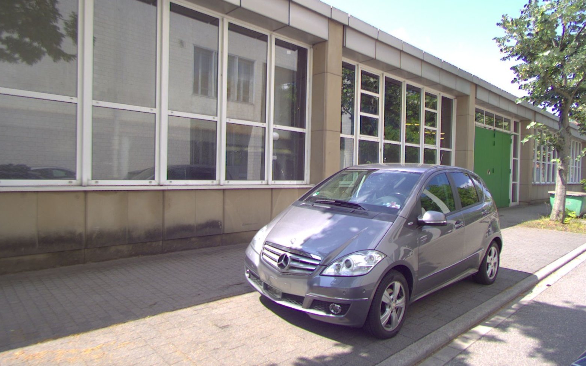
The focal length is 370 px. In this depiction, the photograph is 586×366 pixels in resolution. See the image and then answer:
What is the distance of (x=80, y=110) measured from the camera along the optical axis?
5.36 metres

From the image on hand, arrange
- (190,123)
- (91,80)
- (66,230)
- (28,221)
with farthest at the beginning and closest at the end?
(190,123) > (91,80) > (66,230) > (28,221)

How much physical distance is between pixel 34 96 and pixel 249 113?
3.94m

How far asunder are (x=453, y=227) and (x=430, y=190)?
0.71 metres

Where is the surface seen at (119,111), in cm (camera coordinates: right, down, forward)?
(-281, -111, 595)

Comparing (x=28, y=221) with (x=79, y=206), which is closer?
(x=28, y=221)

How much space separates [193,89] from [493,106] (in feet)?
44.7

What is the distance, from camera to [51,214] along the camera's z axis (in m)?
5.02

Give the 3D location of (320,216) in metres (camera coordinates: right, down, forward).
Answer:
(0.29, 0.34, 3.96)

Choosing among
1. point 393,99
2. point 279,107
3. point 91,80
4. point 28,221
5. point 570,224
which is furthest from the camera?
point 393,99

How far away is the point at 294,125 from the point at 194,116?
3490 millimetres

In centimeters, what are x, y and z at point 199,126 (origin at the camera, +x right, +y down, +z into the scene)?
(-181, -105, 718)

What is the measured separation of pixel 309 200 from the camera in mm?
4550

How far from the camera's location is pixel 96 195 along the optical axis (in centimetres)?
540

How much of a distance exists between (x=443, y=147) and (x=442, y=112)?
178 cm

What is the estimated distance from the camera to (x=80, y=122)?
5372 mm

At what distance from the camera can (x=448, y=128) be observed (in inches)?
564

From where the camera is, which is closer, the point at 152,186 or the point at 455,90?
the point at 152,186

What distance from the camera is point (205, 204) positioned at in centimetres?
666

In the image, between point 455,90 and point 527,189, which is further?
point 527,189

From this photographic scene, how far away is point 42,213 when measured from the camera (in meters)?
4.94

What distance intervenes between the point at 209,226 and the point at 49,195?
2.56 meters

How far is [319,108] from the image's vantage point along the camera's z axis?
8390mm
